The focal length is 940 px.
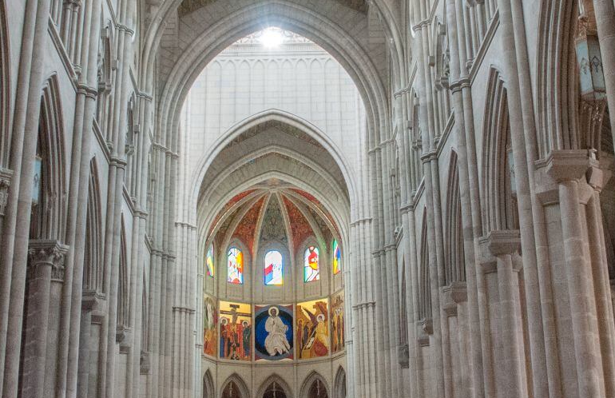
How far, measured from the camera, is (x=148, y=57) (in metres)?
28.5

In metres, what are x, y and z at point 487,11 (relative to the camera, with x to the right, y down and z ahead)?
(3.39, -3.53, 17.78)

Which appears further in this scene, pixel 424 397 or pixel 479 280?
pixel 424 397

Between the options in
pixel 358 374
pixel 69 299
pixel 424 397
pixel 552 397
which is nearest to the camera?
pixel 552 397

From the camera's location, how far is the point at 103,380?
21.1 meters

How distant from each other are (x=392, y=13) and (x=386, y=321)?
34.6 feet

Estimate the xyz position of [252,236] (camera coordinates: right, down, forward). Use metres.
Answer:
(-3.21, 2.18, 54.83)

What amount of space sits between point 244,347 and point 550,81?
134ft

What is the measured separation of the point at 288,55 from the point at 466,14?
23.5 metres

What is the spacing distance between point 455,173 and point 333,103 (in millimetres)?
20736

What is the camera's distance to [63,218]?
58.1 ft

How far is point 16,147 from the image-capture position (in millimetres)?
13961

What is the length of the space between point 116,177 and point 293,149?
72.5ft

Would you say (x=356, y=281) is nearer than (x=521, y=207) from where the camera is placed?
No

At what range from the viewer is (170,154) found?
108 ft

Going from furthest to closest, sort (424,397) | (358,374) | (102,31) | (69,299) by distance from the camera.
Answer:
(358,374)
(424,397)
(102,31)
(69,299)

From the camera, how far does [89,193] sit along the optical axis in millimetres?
21319

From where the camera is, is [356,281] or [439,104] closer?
[439,104]

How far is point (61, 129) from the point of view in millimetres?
17565

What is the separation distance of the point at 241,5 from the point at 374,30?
4.85m

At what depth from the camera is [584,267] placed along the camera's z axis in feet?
42.9

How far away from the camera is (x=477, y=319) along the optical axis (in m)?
18.2

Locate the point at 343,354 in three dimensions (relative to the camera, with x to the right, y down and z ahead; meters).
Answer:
(1.92, 8.39, 50.70)
